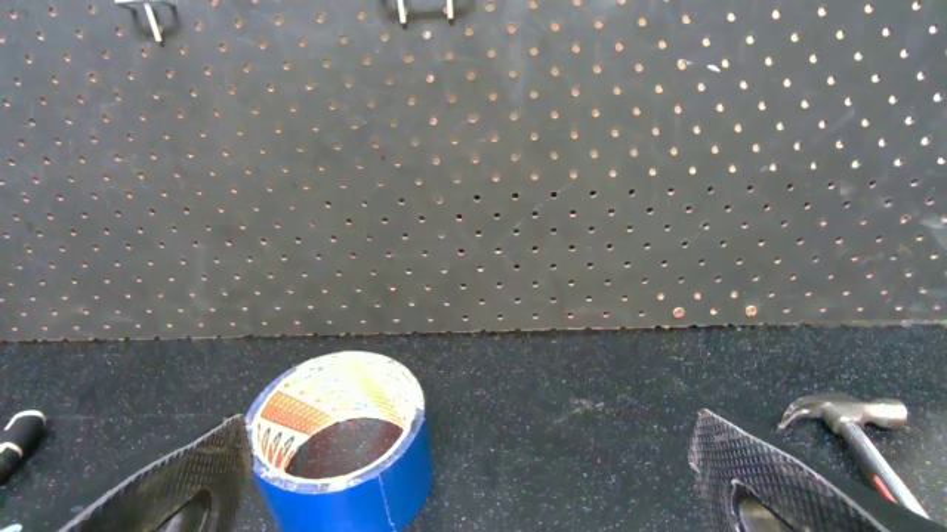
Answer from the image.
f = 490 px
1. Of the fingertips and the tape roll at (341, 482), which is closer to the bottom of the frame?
the tape roll at (341, 482)
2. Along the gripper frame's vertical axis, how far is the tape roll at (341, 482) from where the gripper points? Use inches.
4 in down
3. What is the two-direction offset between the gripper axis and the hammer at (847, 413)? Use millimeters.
205 mm to the right, 121 mm down
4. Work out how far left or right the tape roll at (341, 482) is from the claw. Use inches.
2 in to the left
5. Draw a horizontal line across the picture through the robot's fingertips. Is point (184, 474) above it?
no
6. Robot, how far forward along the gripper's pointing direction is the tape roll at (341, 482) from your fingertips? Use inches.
3 in
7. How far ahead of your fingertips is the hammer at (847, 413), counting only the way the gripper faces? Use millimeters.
127 mm
